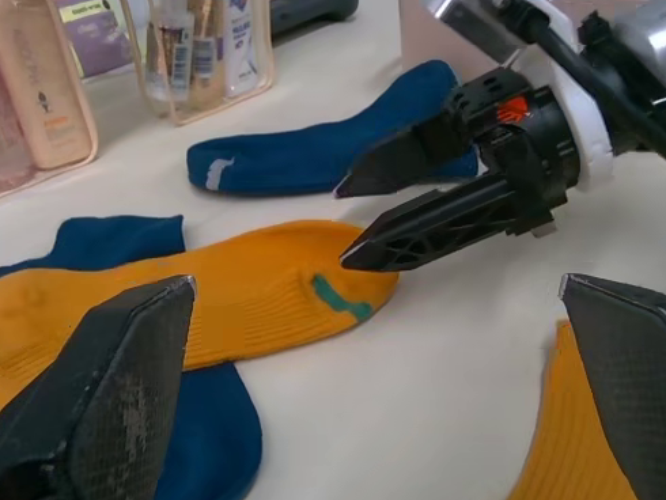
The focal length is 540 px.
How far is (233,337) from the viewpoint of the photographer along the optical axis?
0.801ft

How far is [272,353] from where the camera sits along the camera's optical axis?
0.244m

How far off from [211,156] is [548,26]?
23.8 cm

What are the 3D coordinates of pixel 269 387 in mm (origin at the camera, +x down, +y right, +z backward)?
(59, -27, -230)

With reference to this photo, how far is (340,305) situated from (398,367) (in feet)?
0.137

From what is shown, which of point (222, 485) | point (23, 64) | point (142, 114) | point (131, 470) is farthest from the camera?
point (142, 114)

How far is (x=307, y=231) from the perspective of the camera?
0.272m

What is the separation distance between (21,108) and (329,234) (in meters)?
0.235

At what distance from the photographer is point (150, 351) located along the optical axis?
0.252ft

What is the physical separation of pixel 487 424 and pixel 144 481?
16.4cm

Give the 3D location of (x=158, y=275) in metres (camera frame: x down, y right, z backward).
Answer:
(0.013, -0.089, -0.275)

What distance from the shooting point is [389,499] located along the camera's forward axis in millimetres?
190

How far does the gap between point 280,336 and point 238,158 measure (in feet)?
0.527

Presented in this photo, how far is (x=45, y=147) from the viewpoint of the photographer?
368mm

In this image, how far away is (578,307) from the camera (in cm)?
9.5

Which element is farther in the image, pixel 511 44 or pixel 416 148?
pixel 416 148

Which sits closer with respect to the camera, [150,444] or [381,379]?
[150,444]

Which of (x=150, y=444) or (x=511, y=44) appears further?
(x=511, y=44)

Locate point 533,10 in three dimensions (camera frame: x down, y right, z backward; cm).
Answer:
(-8.1, 6.8, -17.9)

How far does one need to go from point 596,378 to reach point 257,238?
0.211 m

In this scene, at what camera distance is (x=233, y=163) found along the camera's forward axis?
0.358 meters

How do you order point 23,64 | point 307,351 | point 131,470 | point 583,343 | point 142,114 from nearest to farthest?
point 131,470 → point 583,343 → point 307,351 → point 23,64 → point 142,114

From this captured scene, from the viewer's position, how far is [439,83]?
364 mm
